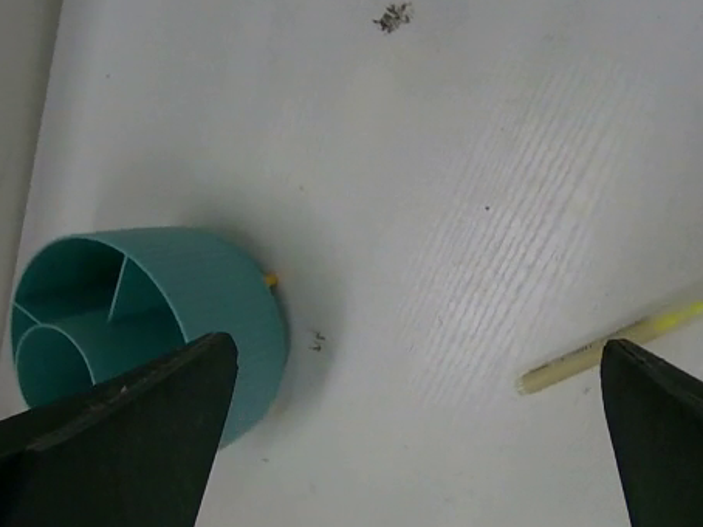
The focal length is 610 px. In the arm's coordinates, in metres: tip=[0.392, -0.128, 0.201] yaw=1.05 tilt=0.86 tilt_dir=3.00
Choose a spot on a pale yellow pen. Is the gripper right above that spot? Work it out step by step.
Pale yellow pen: at (570, 365)
Where the gripper would land: (568, 282)
Offset right in the image ≈ 0.002 m
Offset up in the image ≈ -0.044 m
Image right, in the arm's axes = (cos(yaw), sin(yaw)) = (cos(1.05), sin(1.05)) = (0.498, 0.867)
Image up, in the arm's axes = (-sin(yaw), cos(yaw)) = (-0.867, 0.498)
Move = offset right × image right + offset up × image up = 0.002 × (0.498, 0.867) + (-0.044) × (-0.867, 0.498) = (0.039, -0.020) m
New position = tip + move = (0.392, -0.128) + (0.039, -0.020) = (0.431, -0.148) m
Distance to move = √(0.039² + (-0.020)²) = 0.044 m
Lined up (within 0.02 m)? 0.044 ≥ 0.02, so no
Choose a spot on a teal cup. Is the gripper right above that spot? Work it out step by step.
Teal cup: at (147, 318)
Where the gripper would land: (568, 282)
Offset right in the image ≈ -0.239 m
Offset up in the image ≈ -0.028 m
Image right, in the arm's axes = (cos(yaw), sin(yaw)) = (cos(1.05), sin(1.05)) = (0.498, 0.867)
Image up, in the arm's axes = (-sin(yaw), cos(yaw)) = (-0.867, 0.498)
Move = offset right × image right + offset up × image up = -0.239 × (0.498, 0.867) + (-0.028) × (-0.867, 0.498) = (-0.095, -0.221) m
New position = tip + move = (0.392, -0.128) + (-0.095, -0.221) = (0.297, -0.349) m
Distance to move = √((-0.095)² + (-0.221)²) = 0.241 m
Lined up (within 0.02 m)? 0.241 ≥ 0.02, so no
